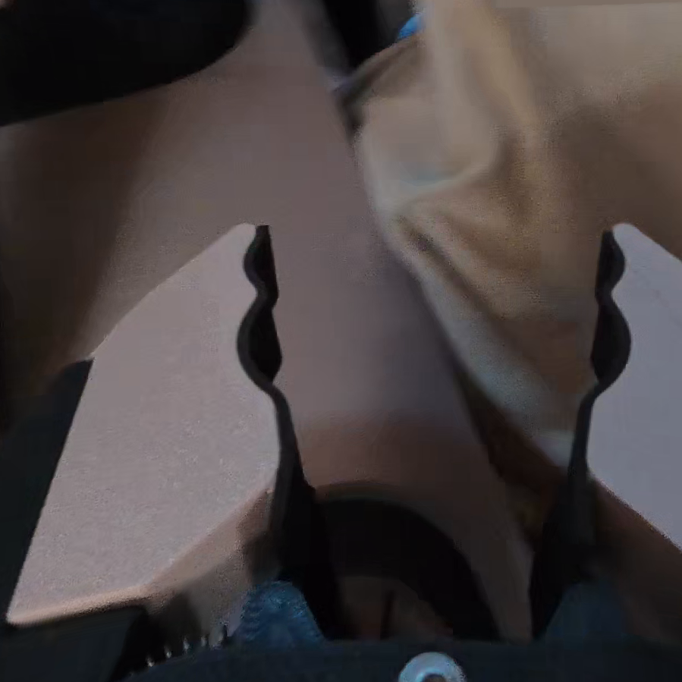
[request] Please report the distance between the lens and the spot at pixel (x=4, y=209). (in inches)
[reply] 9.9 in
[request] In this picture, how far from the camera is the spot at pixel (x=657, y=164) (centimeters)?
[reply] 15.2 cm
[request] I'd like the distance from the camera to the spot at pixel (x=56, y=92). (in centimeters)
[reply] 25.7 cm
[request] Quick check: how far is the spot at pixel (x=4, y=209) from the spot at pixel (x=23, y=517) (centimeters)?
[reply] 21.0 cm
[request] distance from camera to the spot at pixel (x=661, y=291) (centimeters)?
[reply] 9.4 cm
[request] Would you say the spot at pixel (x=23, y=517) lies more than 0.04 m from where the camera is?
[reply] yes
